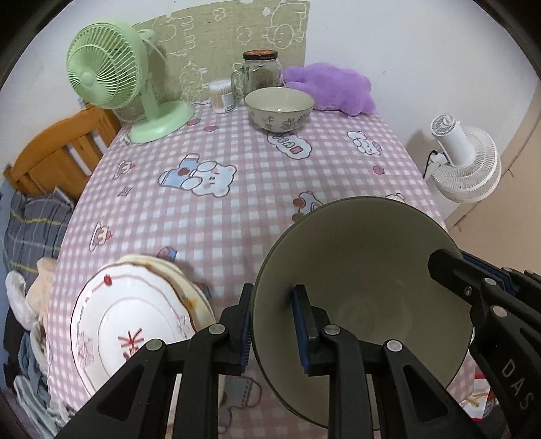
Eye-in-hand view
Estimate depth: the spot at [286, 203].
Depth: 0.28 m.
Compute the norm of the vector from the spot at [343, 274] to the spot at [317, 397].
0.08 m or so.
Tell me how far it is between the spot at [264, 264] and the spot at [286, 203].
approx 0.19 m
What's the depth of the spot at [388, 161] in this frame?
0.34 m from the camera.
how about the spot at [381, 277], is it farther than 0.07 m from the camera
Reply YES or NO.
YES
